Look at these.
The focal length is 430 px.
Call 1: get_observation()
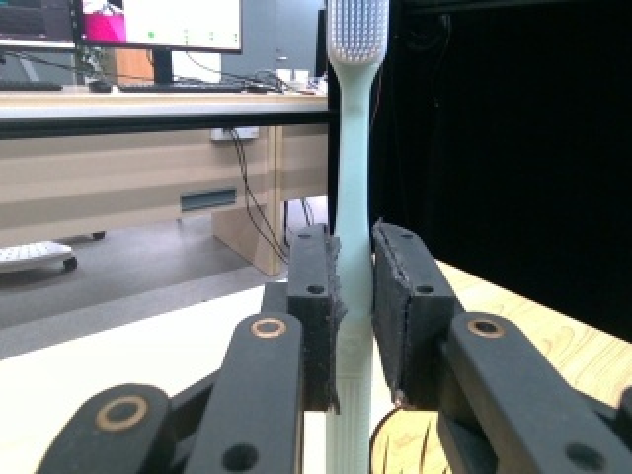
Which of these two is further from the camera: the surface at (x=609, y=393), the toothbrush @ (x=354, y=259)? the surface at (x=609, y=393)
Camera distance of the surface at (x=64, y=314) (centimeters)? approximately 147 cm
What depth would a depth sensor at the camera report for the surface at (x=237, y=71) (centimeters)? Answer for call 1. approximately 198 cm
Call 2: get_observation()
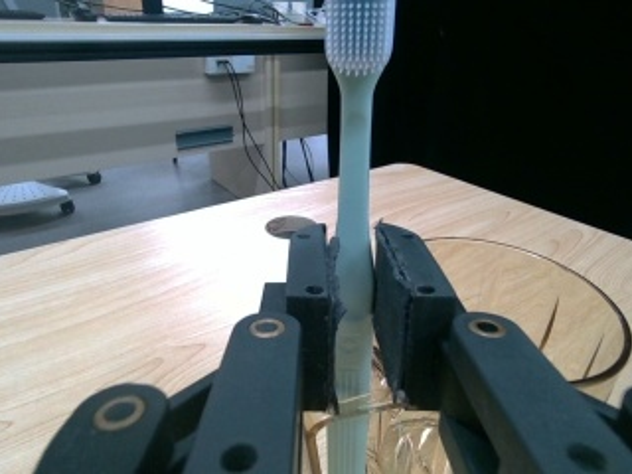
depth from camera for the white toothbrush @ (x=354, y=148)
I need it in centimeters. approximately 9 cm
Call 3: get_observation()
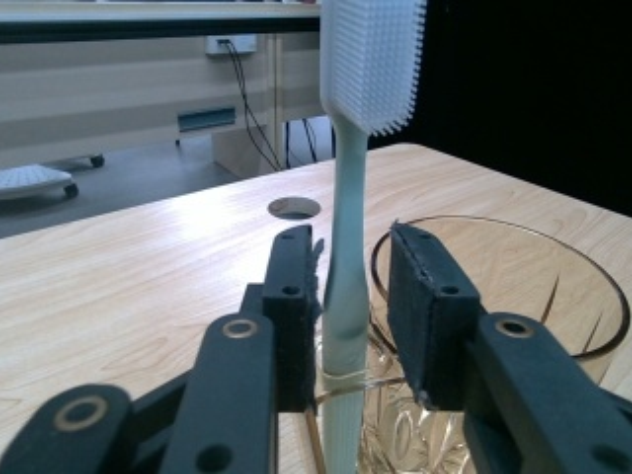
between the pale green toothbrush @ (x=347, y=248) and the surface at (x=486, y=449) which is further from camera the pale green toothbrush @ (x=347, y=248)
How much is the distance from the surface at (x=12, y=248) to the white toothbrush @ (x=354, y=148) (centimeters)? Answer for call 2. approximately 177 cm
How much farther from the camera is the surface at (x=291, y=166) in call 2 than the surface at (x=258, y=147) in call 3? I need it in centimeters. 24 cm
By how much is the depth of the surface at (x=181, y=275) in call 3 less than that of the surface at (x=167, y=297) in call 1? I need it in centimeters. 131 cm
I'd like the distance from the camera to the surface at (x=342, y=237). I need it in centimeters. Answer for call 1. approximately 10 cm
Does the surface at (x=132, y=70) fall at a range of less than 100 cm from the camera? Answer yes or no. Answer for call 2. no
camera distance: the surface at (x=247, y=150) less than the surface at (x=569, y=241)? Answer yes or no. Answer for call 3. no
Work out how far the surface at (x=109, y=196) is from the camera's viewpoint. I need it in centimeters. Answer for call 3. approximately 176 cm
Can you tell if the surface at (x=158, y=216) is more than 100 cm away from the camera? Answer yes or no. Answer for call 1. yes
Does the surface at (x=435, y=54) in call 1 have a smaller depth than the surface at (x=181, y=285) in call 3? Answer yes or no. no
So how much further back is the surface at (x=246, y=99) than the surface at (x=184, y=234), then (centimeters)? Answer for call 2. approximately 111 cm
